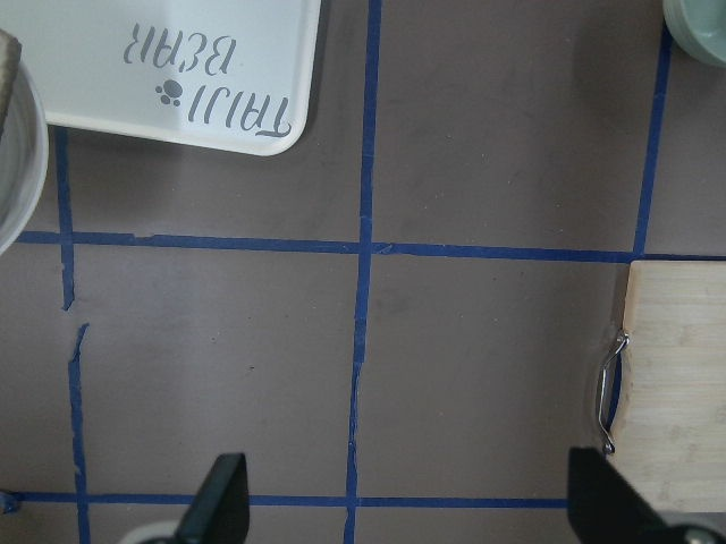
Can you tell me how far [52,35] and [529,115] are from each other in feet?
1.235

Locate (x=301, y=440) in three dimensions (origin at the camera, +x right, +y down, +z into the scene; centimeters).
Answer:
(-5.8, 15.2, 47.5)

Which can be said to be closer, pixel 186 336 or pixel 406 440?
pixel 186 336

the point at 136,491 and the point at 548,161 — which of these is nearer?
the point at 548,161

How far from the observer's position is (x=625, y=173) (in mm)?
441

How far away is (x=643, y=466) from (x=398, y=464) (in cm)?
22.4

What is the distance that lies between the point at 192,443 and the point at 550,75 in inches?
17.20

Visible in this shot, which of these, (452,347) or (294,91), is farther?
(452,347)

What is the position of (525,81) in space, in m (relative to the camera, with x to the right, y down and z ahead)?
(0.129, -0.154, 0.423)

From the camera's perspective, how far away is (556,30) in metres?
0.417

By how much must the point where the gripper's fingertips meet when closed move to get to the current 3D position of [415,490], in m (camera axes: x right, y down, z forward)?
(0.035, 0.145, 0.330)

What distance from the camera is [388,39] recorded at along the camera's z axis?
1.355 ft

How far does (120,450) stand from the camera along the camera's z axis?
0.467 meters

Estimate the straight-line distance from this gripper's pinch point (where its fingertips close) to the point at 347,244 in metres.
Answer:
0.296

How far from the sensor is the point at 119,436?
464 mm

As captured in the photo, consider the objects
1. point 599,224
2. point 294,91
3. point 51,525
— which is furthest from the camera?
point 51,525

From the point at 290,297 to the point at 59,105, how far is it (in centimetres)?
23.5

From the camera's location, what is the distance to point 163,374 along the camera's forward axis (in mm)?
455

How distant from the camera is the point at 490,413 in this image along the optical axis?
18.84 inches

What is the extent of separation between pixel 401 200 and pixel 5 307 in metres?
0.339

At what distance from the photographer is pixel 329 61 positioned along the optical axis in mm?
414

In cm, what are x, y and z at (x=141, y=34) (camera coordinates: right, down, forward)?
(-17.1, -18.2, 40.2)

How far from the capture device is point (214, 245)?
0.438 m

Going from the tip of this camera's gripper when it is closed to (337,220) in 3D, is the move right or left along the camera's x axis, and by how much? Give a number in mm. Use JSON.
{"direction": "left", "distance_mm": 35}

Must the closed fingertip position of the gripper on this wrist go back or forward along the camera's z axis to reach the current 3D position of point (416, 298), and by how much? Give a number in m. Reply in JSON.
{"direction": "forward", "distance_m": 0.295}

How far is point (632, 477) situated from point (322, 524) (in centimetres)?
28.9

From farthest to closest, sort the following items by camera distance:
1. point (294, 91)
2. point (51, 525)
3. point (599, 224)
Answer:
point (51, 525) > point (599, 224) > point (294, 91)
